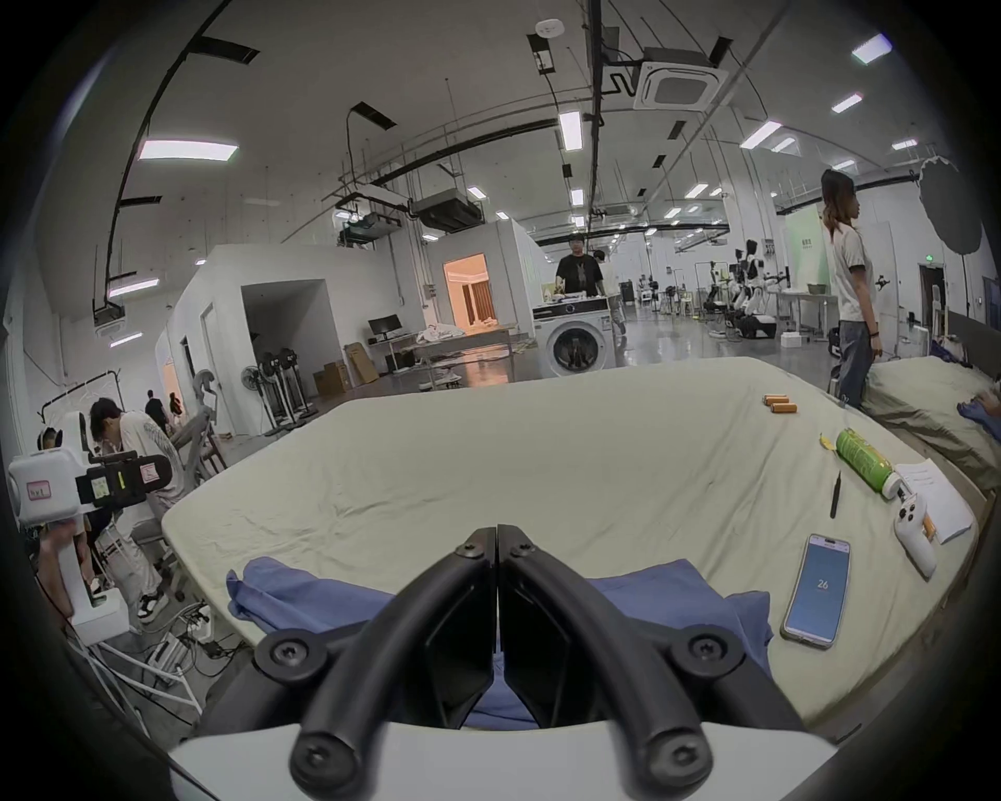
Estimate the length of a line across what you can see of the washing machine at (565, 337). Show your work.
Actual span: about 59.4 cm
Opposite edges: (537, 342), (612, 331)
Apparent span = sqrt((612 - 537)^2 + (342 - 331)^2) = 76 px
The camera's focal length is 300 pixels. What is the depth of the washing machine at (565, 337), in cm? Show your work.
Distance = focal length * actual span / apparent span = 300 * 59.4 / 76 = 234.5 cm
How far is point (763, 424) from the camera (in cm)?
48.9
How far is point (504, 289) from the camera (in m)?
6.963
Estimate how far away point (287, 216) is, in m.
5.959
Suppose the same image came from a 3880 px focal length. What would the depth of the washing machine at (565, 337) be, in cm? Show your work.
Distance = focal length * actual span / apparent span = 3880 * 59.4 / 76 = 3032.5 cm
